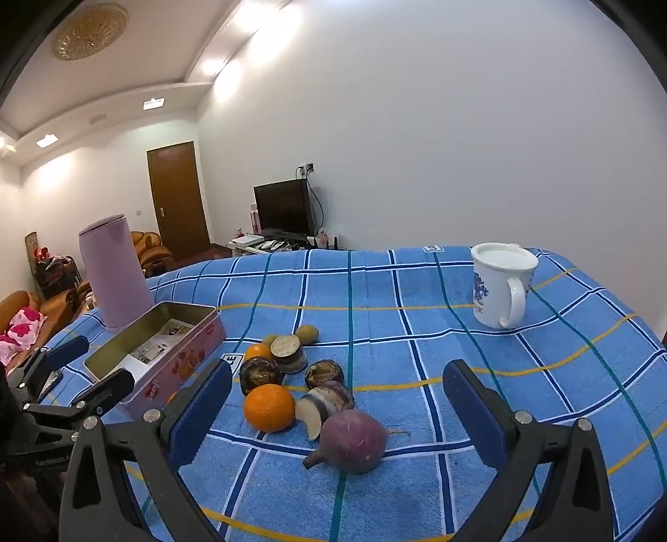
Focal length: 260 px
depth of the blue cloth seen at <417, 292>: 40 centimeters
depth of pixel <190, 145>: 340 centimeters
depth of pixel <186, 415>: 7 centimeters
